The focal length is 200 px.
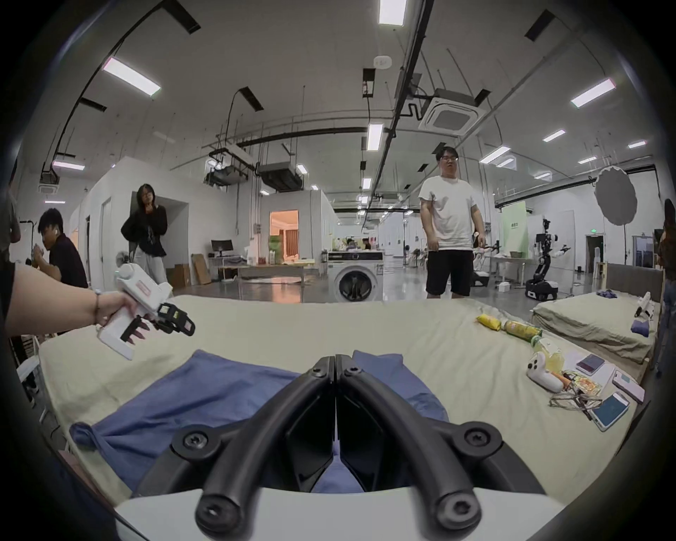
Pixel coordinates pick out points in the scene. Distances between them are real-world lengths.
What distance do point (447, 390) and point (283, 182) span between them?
22.578 feet

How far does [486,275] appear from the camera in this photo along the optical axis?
3.93 m

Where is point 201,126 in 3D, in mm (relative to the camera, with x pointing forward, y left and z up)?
(4547, 4649, 4883)

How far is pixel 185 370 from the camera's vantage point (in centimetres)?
37.5

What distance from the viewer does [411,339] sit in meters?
0.60

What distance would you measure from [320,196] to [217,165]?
12.393 feet

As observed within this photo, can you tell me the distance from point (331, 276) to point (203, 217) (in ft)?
17.10

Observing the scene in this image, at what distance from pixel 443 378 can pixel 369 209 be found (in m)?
8.29

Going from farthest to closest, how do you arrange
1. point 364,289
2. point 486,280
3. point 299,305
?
point 486,280 > point 364,289 > point 299,305

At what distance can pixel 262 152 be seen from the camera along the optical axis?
612.8 cm

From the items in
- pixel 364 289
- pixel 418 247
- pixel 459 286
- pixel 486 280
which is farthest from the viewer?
pixel 418 247

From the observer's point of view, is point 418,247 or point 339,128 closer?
point 339,128

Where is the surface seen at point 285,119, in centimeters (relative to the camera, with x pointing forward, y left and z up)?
(515.9, 172.2, 493.9)

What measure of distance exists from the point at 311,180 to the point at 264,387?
977.3 centimetres

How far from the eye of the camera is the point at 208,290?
4.18 m

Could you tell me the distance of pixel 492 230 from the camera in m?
5.61

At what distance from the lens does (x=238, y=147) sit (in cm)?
380.2

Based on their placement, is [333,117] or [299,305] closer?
[299,305]

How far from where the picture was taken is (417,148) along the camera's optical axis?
23.018 ft

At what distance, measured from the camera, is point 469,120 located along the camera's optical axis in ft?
7.95

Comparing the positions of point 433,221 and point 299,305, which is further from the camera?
point 433,221

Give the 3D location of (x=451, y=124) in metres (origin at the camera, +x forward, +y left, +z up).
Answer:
(2.709, -2.120, 2.757)

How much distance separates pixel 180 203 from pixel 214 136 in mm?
3273
